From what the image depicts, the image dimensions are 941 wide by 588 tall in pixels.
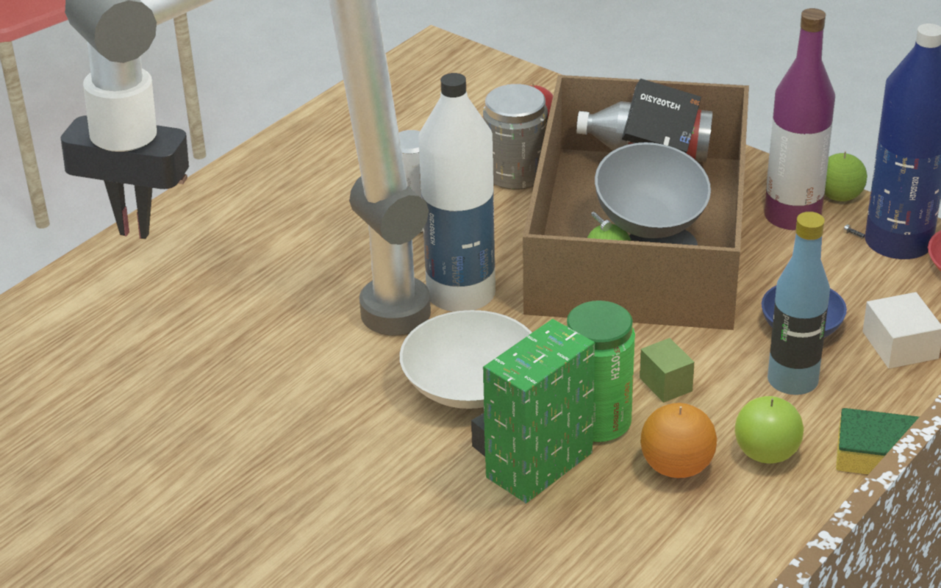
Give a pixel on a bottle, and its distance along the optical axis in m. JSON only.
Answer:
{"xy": [800, 130], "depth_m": 2.264}

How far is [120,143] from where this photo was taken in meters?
1.836

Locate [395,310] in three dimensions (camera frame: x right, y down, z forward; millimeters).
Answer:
(-92, 20, 2189)

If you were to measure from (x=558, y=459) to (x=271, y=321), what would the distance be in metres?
0.455

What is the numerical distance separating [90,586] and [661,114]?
3.224 feet

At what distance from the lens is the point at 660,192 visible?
7.625ft

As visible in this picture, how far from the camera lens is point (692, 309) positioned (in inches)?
86.13

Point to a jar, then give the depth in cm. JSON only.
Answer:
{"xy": [516, 133], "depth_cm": 238.7}

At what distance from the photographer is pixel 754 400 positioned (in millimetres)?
1999

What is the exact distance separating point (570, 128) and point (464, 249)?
0.391m

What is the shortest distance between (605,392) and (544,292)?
24.9 centimetres

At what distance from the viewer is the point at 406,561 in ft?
6.252

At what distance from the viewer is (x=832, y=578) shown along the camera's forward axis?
1.424 m

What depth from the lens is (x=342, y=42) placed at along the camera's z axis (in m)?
1.963

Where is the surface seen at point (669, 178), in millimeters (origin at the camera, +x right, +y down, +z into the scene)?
(258, -149, 2321)

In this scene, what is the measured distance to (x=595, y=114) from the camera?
243.1 cm

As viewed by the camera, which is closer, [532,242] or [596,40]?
[532,242]

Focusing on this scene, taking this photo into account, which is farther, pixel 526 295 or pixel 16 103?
pixel 16 103
